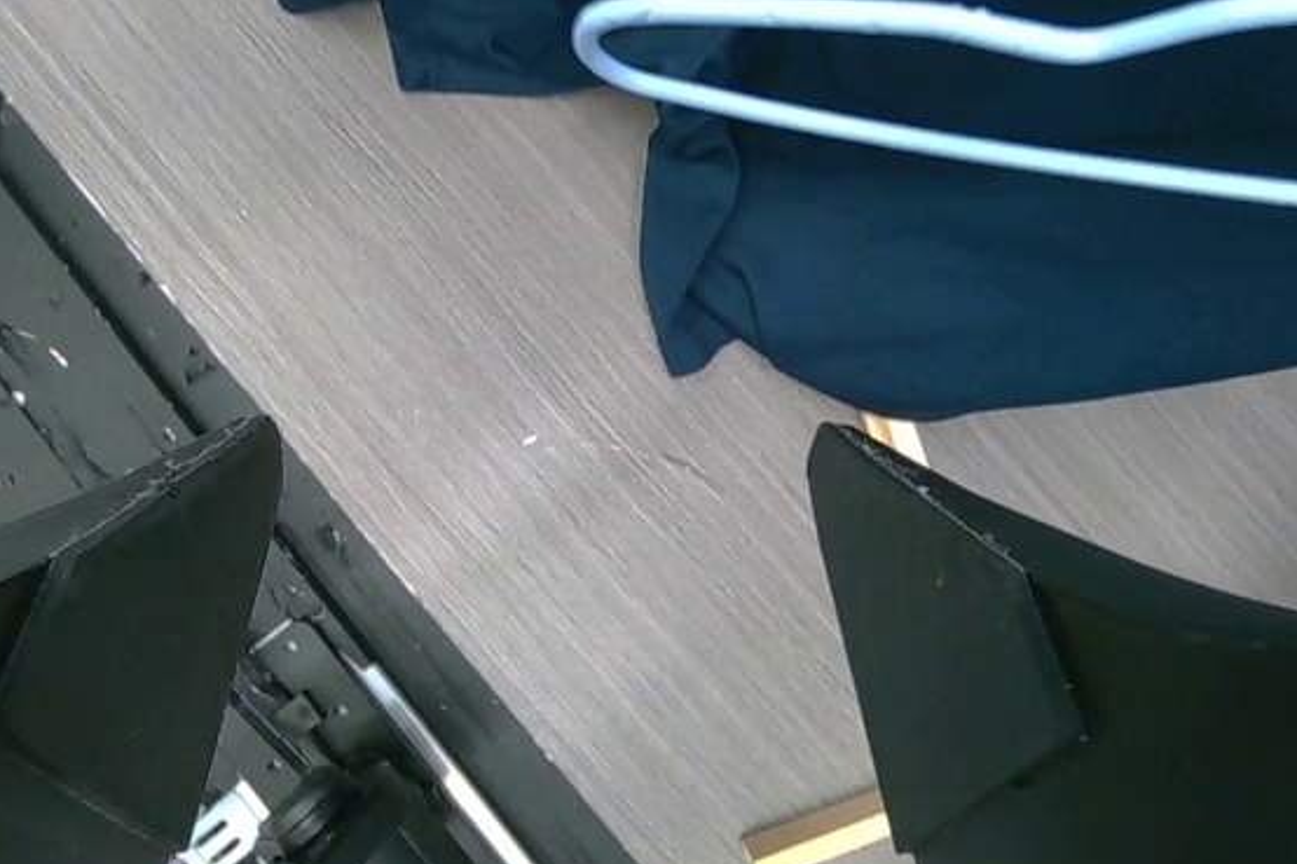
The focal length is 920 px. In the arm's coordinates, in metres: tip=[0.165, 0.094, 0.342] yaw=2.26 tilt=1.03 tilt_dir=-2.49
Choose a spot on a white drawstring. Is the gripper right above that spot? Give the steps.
White drawstring: pixel (1265, 8)
Spot straight below the gripper: (506, 464)
Error right in the picture ≈ 0.172 m
Error up in the picture ≈ 0.105 m
Picture right, in the arm's axes = (cos(yaw), sin(yaw)) = (cos(2.26), sin(2.26)) = (-0.636, 0.772)
Picture up, in the arm's axes = (-sin(yaw), cos(yaw)) = (-0.772, -0.636)
Move = error right × picture right + error up × picture up = 0.172 × (-0.636, 0.772) + 0.105 × (-0.772, -0.636) = (-0.190, 0.066) m
Target = tip + move = (0.165, 0.094) + (-0.190, 0.066) = (-0.025, 0.160) m
Distance to move = √((-0.190)² + 0.066²) = 0.201 m
Lined up (within 0.02 m)? 0.201 ≥ 0.02, so no
